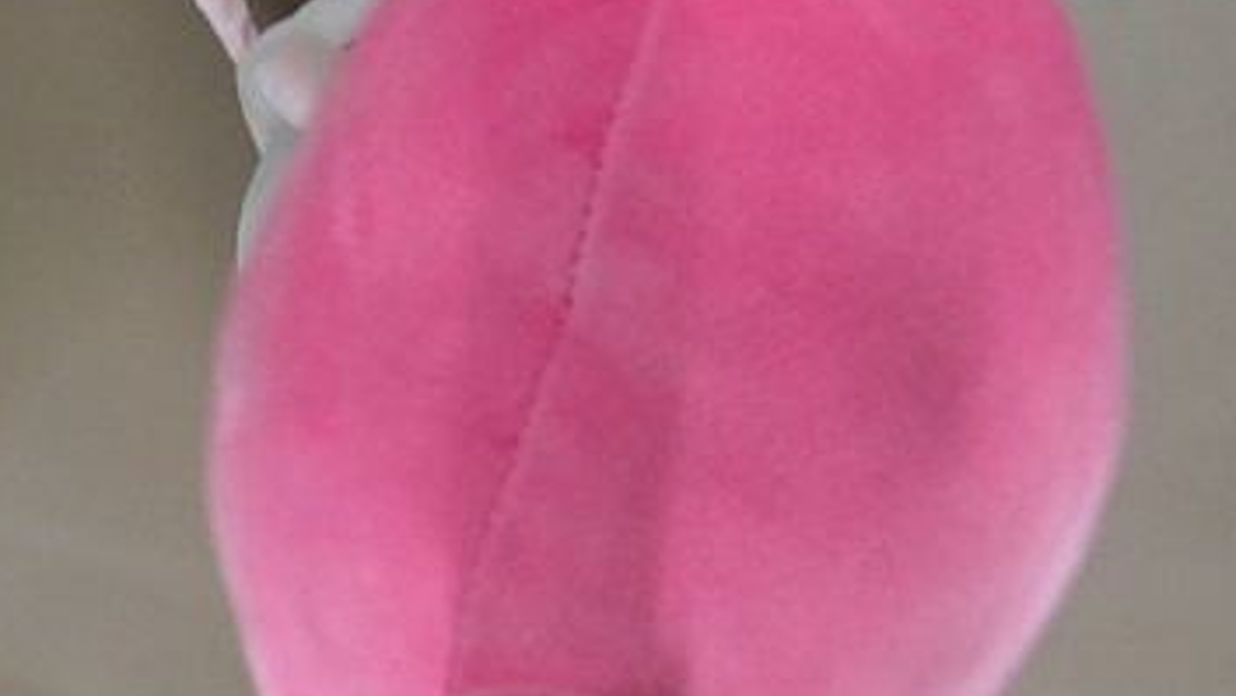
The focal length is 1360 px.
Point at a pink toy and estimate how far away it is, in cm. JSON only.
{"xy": [670, 386], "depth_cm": 16.6}
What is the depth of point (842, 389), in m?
0.172
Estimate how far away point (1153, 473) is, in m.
0.585
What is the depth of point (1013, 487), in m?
0.186
